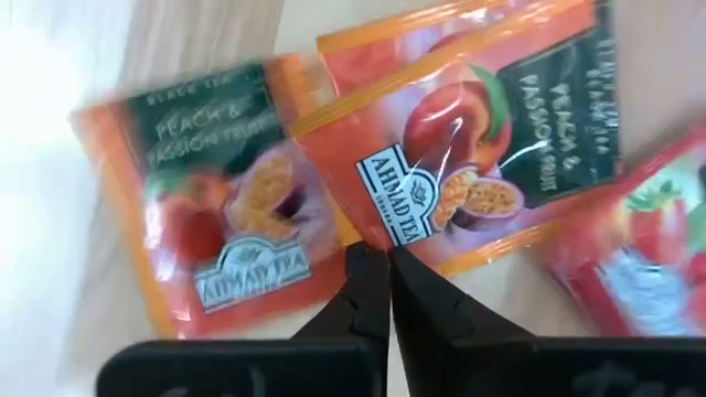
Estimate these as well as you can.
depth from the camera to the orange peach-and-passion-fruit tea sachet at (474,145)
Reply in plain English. The camera's distance to the orange peach-and-passion-fruit tea sachet at (474,145) comes out to 10.1 centimetres.
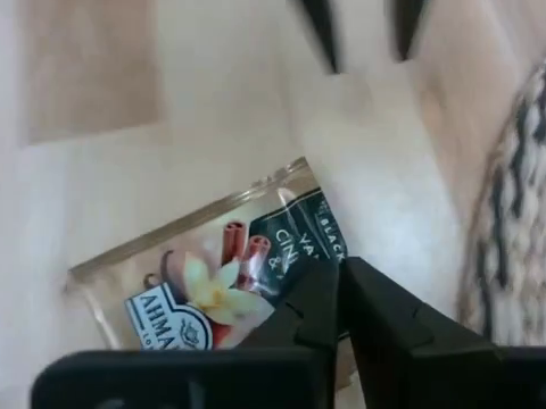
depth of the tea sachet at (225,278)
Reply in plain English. The camera's distance to the tea sachet at (225,278) comes out to 10.8 centimetres.
